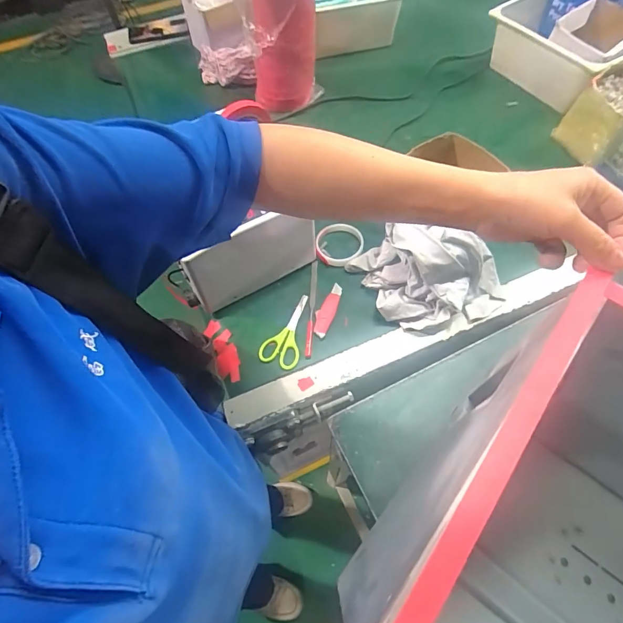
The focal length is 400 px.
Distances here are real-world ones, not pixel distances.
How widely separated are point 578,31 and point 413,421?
879 mm

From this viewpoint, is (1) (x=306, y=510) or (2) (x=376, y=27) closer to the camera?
(2) (x=376, y=27)

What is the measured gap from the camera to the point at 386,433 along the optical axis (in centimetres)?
55.6

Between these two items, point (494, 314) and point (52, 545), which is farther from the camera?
point (494, 314)

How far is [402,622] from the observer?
0.669 feet

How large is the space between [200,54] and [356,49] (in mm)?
381

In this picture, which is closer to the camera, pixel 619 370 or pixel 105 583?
pixel 105 583

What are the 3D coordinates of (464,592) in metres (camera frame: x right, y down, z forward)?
(0.177, 0.325, 0.457)

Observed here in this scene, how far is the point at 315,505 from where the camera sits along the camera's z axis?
1162 mm

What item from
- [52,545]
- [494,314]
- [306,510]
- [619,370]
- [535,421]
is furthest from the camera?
[306,510]

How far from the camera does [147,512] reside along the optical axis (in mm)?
227

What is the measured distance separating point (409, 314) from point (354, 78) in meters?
0.722

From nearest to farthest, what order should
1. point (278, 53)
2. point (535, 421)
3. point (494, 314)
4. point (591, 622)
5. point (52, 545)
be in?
point (52, 545)
point (535, 421)
point (591, 622)
point (494, 314)
point (278, 53)

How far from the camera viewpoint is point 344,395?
58.2 cm

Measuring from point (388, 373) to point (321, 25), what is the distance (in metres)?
0.821

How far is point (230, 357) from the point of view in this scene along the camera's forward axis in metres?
0.614

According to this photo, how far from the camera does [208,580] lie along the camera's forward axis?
1.056ft

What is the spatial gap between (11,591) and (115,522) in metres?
0.048

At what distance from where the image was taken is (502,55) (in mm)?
882

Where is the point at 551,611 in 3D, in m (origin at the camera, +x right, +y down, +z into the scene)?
(0.269, 0.336, 0.444)

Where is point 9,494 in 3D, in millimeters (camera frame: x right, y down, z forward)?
(-129, 78, 169)

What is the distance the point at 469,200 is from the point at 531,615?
0.465m

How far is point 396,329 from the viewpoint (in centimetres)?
61.2
